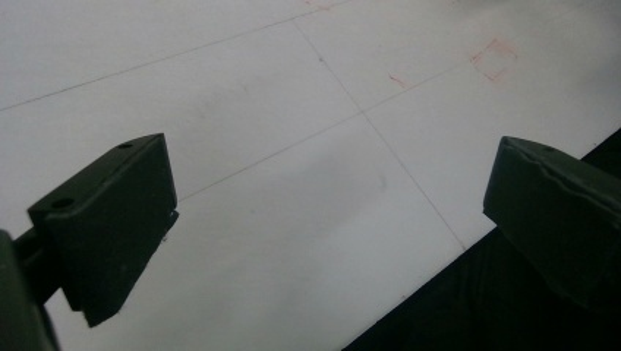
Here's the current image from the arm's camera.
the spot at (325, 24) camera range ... 0.241 m
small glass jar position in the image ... no small glass jar in this image
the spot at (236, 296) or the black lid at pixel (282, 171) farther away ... no black lid in this image
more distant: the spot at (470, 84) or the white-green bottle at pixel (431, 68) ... white-green bottle not found
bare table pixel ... (293, 182)
